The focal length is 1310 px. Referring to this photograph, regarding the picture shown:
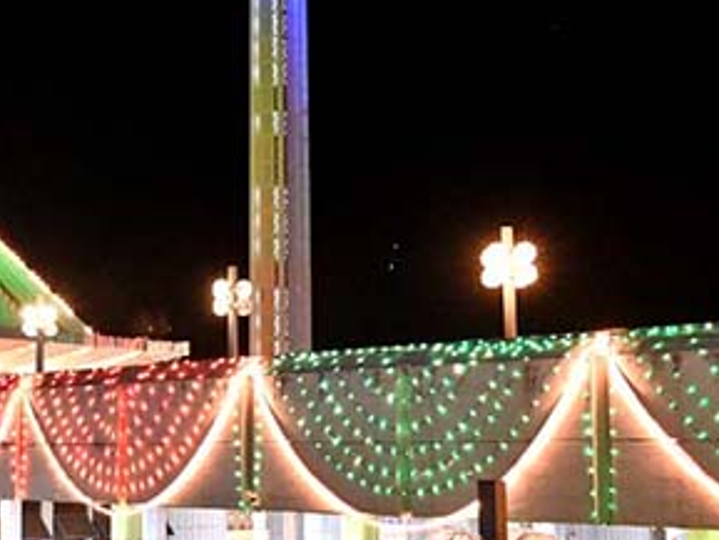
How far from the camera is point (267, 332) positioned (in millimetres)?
22938

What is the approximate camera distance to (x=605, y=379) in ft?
31.2

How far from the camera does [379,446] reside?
10708mm

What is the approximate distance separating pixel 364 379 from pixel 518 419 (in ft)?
4.69

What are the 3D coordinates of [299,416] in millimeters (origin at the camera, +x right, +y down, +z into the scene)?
(-514, 1254, 11234)

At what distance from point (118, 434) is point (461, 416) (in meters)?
3.88

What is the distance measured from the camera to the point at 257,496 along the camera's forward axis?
11.6m

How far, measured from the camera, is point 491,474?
1009 cm

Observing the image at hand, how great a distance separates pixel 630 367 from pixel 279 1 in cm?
1571

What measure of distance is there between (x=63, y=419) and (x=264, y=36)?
12.2m

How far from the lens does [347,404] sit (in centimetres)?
1092

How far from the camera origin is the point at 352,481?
1086cm

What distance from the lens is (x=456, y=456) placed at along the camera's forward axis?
10267mm

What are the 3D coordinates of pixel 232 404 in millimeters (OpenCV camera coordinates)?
(-1134, 1205, 11706)

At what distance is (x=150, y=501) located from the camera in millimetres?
12278

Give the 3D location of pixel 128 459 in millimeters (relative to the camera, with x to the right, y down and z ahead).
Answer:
(-2227, 1836, 12491)
